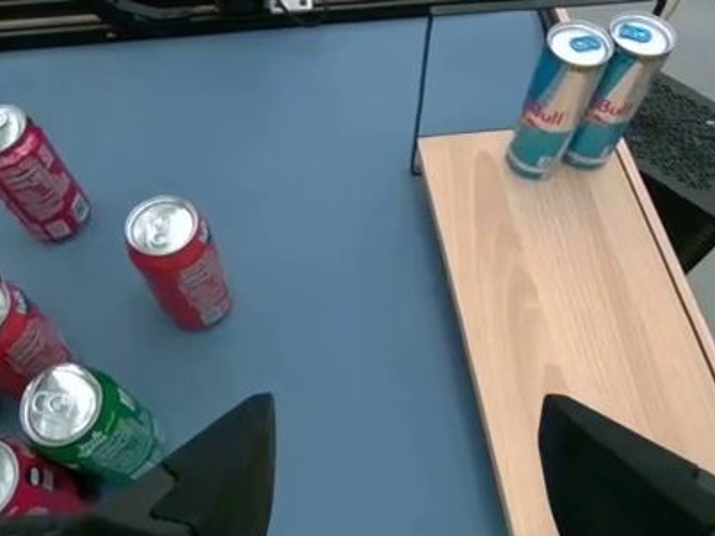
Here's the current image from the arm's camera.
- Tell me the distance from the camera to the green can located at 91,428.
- 35.7 cm.
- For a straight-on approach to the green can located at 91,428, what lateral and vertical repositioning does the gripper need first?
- Left: 17.9 cm, down: 13.1 cm.
